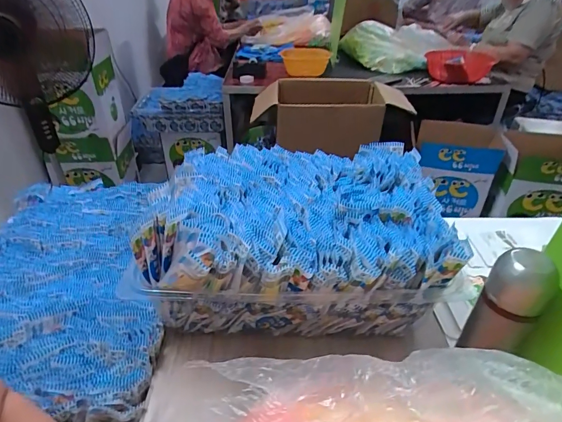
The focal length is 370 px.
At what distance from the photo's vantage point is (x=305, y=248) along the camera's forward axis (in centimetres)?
47.3

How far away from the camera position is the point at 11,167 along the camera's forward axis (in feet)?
3.792

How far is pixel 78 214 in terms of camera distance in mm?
777

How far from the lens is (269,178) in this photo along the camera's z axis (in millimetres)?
592

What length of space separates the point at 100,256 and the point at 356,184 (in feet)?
1.585

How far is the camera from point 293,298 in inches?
18.45

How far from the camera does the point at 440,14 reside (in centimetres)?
235.6

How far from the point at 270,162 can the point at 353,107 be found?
792 mm

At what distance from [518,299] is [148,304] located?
48.7 cm

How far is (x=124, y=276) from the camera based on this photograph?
644 mm

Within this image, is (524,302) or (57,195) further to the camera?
(57,195)

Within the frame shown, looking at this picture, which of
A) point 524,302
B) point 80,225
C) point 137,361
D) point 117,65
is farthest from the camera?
point 117,65

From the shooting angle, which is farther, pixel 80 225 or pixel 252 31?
pixel 252 31

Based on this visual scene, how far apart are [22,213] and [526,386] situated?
0.889 metres

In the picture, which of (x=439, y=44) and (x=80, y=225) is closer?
(x=80, y=225)

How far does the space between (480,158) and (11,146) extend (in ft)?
5.209

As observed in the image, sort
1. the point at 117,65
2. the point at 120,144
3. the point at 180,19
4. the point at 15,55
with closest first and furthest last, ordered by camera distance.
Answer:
the point at 15,55 → the point at 120,144 → the point at 180,19 → the point at 117,65

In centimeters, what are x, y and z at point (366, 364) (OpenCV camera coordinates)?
(7.5, 13.5, 32.6)

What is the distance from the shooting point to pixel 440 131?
160.3 centimetres

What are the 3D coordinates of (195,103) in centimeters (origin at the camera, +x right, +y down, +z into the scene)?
(-37.7, -47.3, 162.2)

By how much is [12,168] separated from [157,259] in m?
0.990

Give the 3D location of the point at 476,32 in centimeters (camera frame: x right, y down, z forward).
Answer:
(107.5, -98.3, 205.7)

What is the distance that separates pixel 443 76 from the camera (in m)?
1.555
